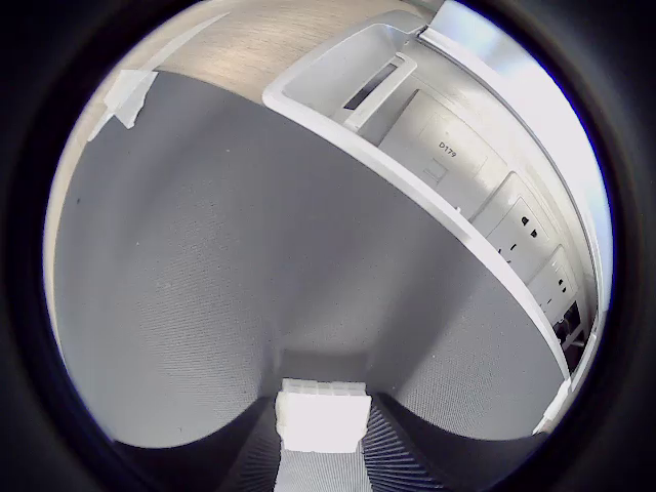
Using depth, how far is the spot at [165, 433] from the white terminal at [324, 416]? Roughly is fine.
Around 3 in.
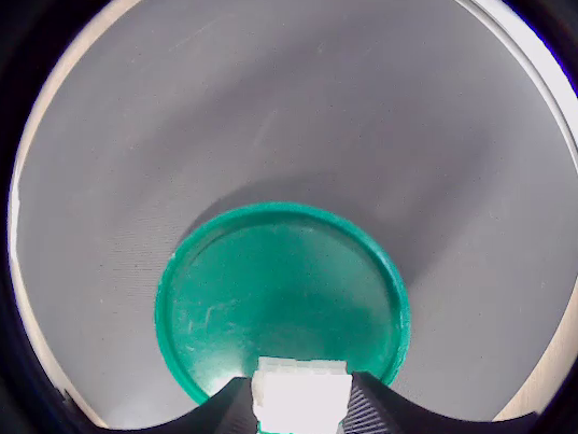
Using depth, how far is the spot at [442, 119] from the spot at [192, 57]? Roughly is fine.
Around 4 in.
